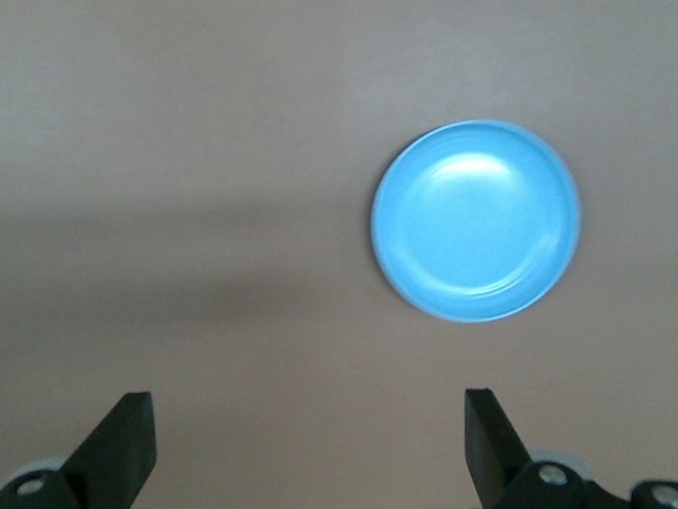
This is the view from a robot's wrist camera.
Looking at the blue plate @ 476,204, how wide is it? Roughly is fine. approx. 20 cm
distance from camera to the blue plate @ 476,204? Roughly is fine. approx. 52 cm
